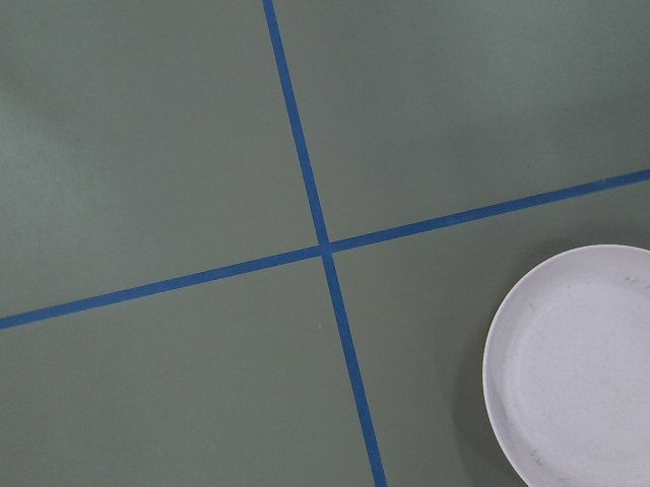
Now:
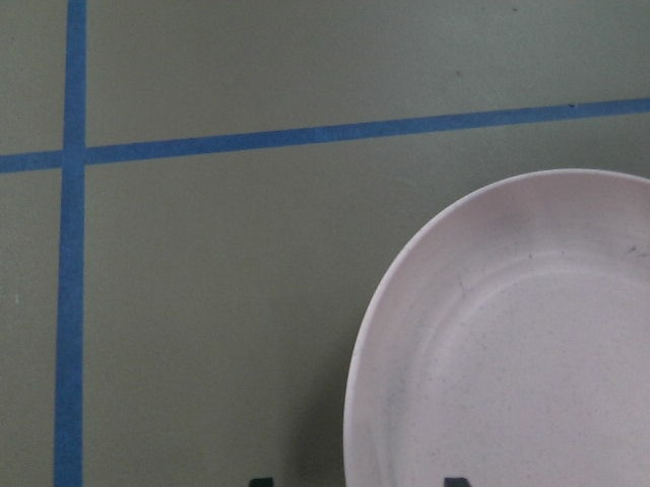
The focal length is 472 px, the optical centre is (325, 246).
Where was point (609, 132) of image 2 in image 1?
[624, 198]
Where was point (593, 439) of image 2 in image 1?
[598, 378]
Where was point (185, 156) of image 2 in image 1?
[380, 242]
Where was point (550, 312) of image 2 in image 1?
[579, 316]
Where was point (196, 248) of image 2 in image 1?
[395, 293]
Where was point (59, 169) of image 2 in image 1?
[320, 257]
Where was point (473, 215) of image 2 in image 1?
[539, 275]
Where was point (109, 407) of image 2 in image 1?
[370, 373]
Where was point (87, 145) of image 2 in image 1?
[330, 241]
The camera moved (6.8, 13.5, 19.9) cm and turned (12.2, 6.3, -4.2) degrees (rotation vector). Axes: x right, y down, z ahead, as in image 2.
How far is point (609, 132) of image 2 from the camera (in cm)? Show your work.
In image 1: (624, 198)
Lens distortion: small
With the camera's turn undone = (624, 198) rotated by (-12.2, -6.3, 4.2) degrees = (556, 318)
Shift in y = 318 - 132 = 186 px
Pixels from centre = 318 - 246 = 72 px
Depth = (focal length · move down - pixels from centre · move ahead) / shift = (472 · 13.5 - 72 · 19.9) / 186 = (6372 - 1432.8) / 186 = 4939.2 / 186 = 26.6 cm
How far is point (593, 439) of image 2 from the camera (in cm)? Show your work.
In image 1: (598, 378)
Lens distortion: small
With the camera's turn undone = (598, 378) rotated by (-12.2, -6.3, 4.2) degrees = (539, 503)
Shift in y = 503 - 439 = 64 px
Pixels from centre = 503 - 246 = 257 px
Depth = (focal length · move down - pixels from centre · move ahead) / shift = (472 · 13.5 - 257 · 19.9) / 64 = (6372 - 5114.3) / 64 = 1257.7 / 64 = 19.7 cm
